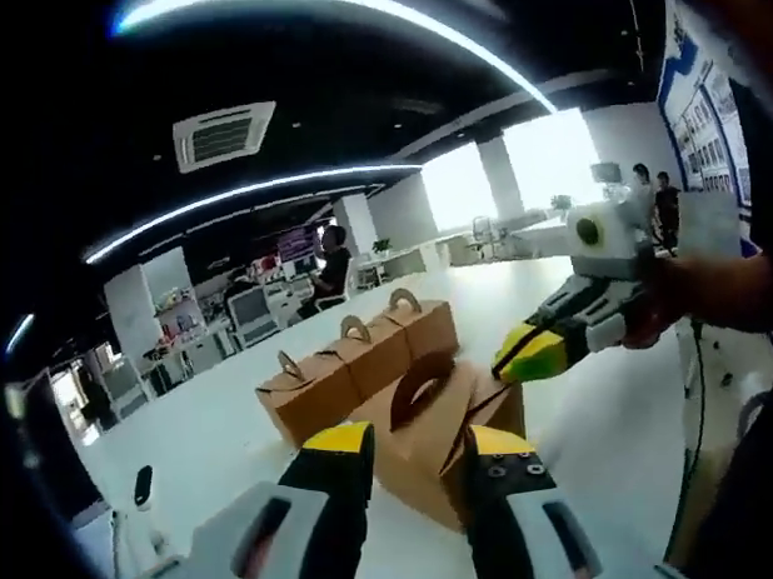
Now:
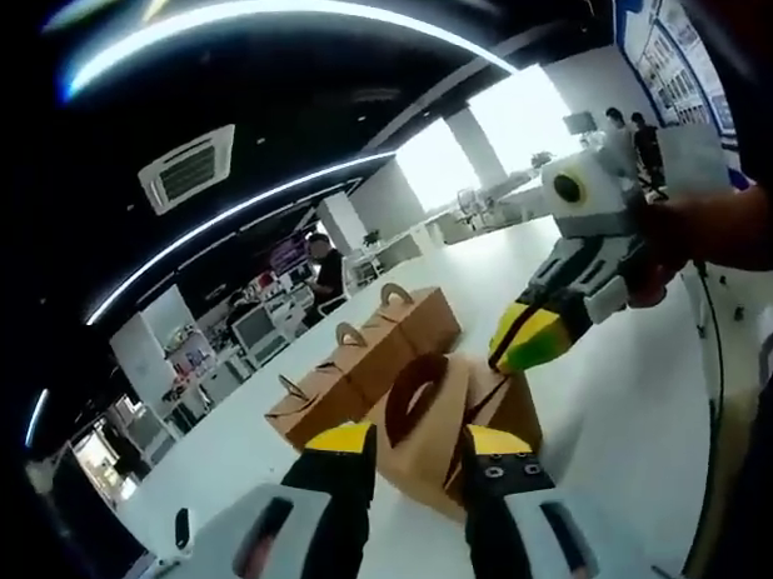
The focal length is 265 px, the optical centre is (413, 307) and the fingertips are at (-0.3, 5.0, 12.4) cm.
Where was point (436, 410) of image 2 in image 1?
[438, 405]
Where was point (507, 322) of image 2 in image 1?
[513, 338]
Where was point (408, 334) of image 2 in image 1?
[410, 340]
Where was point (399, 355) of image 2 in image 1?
[398, 358]
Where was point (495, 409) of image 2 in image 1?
[492, 413]
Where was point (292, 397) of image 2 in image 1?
[286, 375]
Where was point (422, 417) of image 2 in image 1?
[424, 409]
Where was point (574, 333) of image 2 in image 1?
[572, 358]
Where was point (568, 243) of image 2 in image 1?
[579, 279]
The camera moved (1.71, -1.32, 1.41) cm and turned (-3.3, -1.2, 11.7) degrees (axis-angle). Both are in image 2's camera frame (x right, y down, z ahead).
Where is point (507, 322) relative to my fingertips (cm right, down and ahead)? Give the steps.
Same point in image 1: (513, 338)
Lens distortion: small
With the camera's turn undone = (513, 338) rotated by (3.3, 1.2, -11.7) degrees = (522, 301)
Shift in y = 301 − 322 = -21 px
Pixels from centre = 301 − 307 = -6 px
Depth = (focal length × move down − pixels from centre × move ahead) / shift = (265 × (-1.32) − (-6) × 1.41) / (-21) = (-349.8 − (-8.46)) / (-21) = -341.34 / (-21) = 16.3 cm
Right of the camera ≈ 6.0 cm
Down from the camera ≈ 0.9 cm
From the fingertips = (right, down, depth) − fingertips = (6.0, 0.9, 16.3) − (-0.3, 5.0, 12.4) = (6.3, -4.1, 3.9) cm
Would closing now pinch that exact spot? no
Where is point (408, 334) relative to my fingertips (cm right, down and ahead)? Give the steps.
Same point in image 1: (410, 340)
Lens distortion: too large to triangulate
Depth by eye ≈ 34.1 cm
Right of the camera = (x − centre x) × depth / focal length = (408 − 413) × 34.1 / 265 = -0.6 cm
Down from the camera = (y − centre y) × depth / focal length = (334 − 307) × 34.1 / 265 = 3.5 cm
From the fingertips = (right, down, depth) − fingertips = (-0.6, 3.5, 34.1) − (-0.3, 5.0, 12.4) = (-0.3, -1.5, 21.7) cm
Would closing now pinch that exact spot? no
